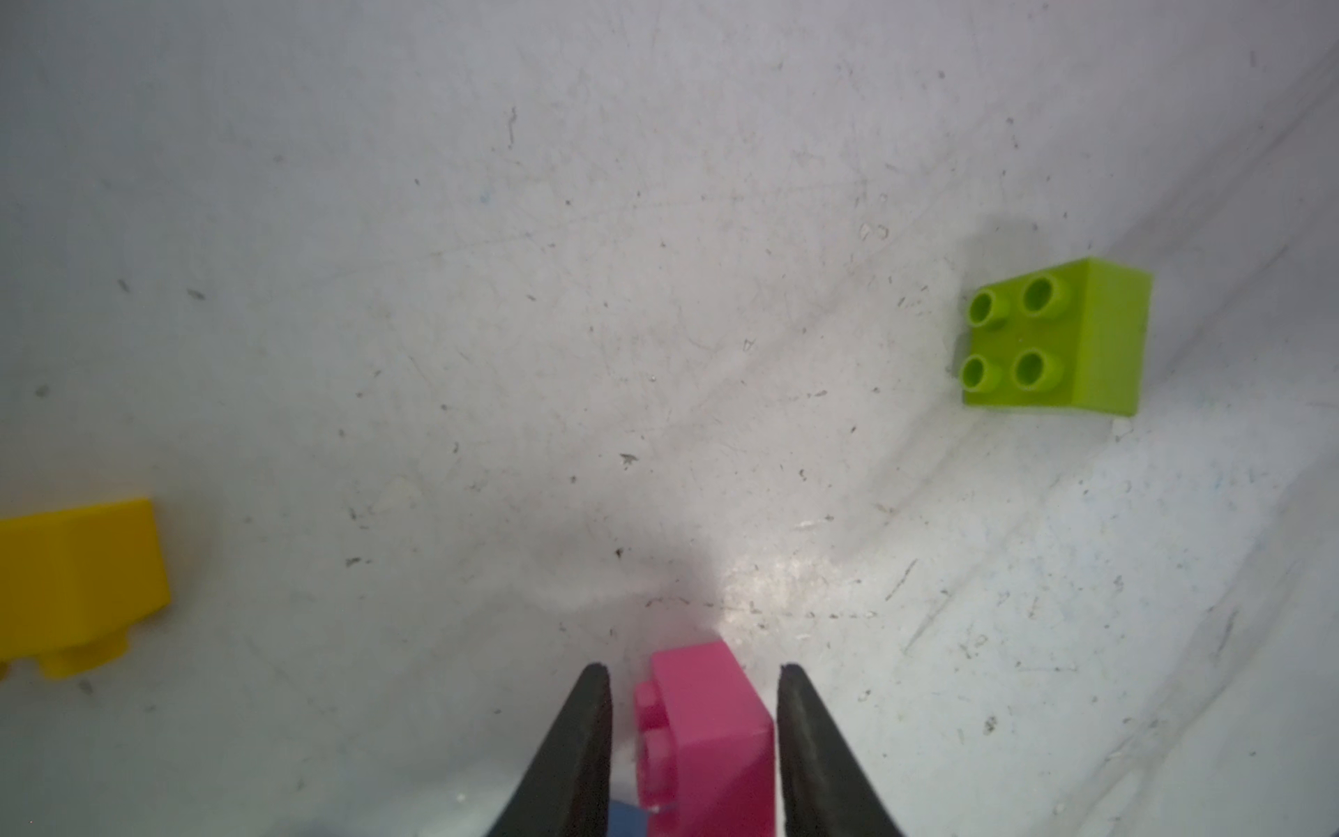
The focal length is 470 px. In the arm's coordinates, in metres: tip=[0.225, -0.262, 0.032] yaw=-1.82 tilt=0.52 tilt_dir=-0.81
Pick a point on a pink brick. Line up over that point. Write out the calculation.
Pink brick: pixel (707, 724)
Going straight down, the gripper lands at: (694, 686)
Offset right in the image ≈ 0.001 m
Offset up in the image ≈ -0.004 m
Image right, in the arm's axes = (cos(yaw), sin(yaw)) = (cos(-1.82), sin(-1.82)) = (-0.247, -0.969)
Image up, in the arm's axes = (-sin(yaw), cos(yaw)) = (0.969, -0.247)
Move = offset right · image right + offset up · image up = 0.001 · (-0.247, -0.969) + (-0.004) · (0.969, -0.247) = (-0.004, 0.000) m
New position = tip + move = (0.225, -0.262) + (-0.004, 0.000) = (0.221, -0.262) m
Length of the move = √((-0.004)² + 0.000²) = 0.004 m
Lined up before moving (within 0.02 m)? 0.004 < 0.02, so yes
